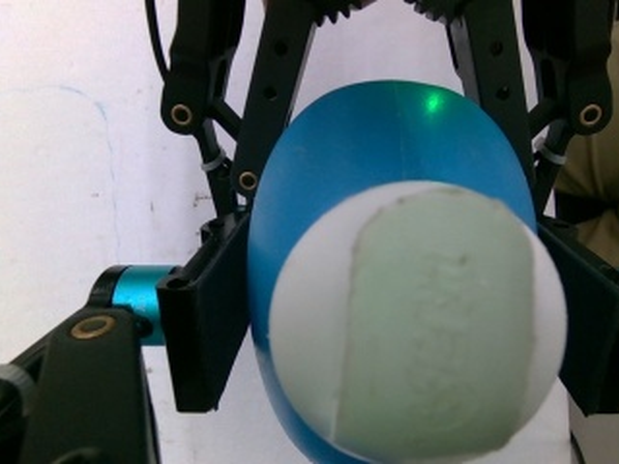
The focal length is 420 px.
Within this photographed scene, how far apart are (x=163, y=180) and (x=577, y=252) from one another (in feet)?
0.880

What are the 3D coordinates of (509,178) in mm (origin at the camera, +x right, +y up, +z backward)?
(31, 8, -63)

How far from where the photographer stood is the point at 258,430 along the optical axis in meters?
0.295

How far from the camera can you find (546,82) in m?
0.114

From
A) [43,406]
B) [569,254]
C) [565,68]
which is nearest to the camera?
[43,406]

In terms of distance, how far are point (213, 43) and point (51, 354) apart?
0.282 feet

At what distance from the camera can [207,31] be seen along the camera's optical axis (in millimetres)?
110

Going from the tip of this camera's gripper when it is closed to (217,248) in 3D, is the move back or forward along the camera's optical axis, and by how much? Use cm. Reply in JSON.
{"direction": "back", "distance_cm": 2.5}

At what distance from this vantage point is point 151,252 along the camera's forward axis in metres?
0.297

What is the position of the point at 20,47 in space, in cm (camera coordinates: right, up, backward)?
(-19.4, 12.5, -30.0)

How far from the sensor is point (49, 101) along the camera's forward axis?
30.0 centimetres

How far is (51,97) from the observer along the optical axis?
0.300 m

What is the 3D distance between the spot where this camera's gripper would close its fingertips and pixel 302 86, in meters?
0.206

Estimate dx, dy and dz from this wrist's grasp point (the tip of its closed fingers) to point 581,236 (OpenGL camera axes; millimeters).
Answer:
(278, 2, -321)

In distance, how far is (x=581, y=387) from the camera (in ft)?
0.247

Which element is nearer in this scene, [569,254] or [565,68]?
[569,254]

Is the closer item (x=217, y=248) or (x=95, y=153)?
(x=217, y=248)

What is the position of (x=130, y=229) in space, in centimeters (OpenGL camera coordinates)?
(-12.1, 0.2, -29.8)

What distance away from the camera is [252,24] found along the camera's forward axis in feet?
0.947

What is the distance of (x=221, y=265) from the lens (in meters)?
0.082

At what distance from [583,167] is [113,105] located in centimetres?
43.5

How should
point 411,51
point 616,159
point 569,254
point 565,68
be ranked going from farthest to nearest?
point 616,159, point 411,51, point 565,68, point 569,254

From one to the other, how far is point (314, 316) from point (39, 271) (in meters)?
0.315

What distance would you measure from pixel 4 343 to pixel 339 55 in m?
0.303

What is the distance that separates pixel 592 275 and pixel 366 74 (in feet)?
0.797

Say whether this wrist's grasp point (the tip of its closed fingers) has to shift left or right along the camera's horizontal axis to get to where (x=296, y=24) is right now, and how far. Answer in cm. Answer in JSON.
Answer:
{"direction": "left", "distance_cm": 2.3}
